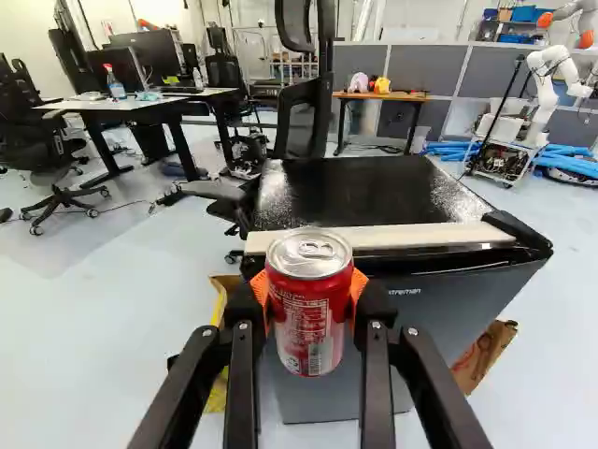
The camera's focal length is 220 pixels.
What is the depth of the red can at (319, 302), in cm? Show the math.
Physical size ≈ 5.1 cm
Edges: (271, 302), (348, 302)
Size in pixels = 348 − 271 = 77 px
Distance = focal length × physical size / size in pixels = 220 × 5.1 / 77 = 14.6 cm
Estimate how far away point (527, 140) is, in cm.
213.3
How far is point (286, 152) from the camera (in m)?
0.747
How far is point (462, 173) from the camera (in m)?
2.569
